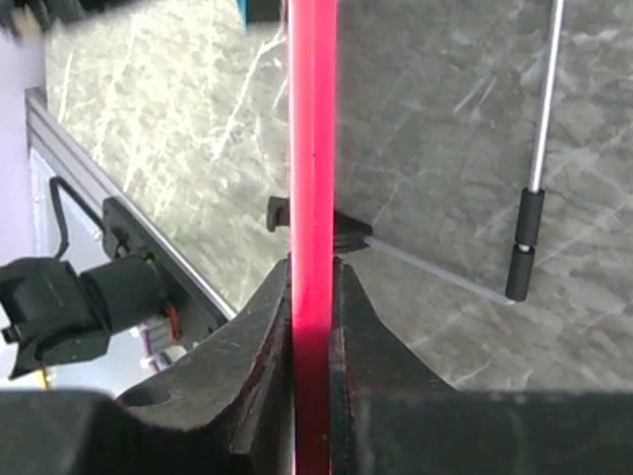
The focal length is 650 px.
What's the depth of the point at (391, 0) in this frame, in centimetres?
Approximately 31.7 cm.
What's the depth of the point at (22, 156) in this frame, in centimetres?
Approximately 77.9 cm.
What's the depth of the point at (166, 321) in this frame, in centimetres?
Approximately 61.2 cm.
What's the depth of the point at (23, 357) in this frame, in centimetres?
Approximately 50.6 cm.
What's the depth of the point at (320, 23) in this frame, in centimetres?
Approximately 8.5 cm.
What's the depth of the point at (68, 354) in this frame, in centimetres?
Approximately 53.3 cm.
